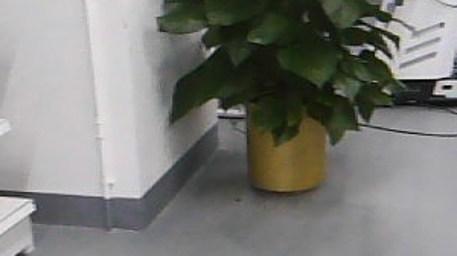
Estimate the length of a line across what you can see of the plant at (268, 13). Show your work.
Actual size ≈ 75.6 cm
Edges: (163, 13), (389, 13)
Apparent size = 389 - 163 = 226 px
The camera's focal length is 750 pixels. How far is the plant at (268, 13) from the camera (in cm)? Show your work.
Distance from the camera = focal length · actual size / apparent size = 750 · 75.6 / 226 = 250.9 cm
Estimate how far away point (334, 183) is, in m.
2.94
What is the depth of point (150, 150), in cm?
261.0
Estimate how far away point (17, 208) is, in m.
2.24
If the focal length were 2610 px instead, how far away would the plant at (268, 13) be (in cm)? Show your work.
Distance from the camera = focal length · actual size / apparent size = 2610 · 75.6 / 226 = 873.1 cm
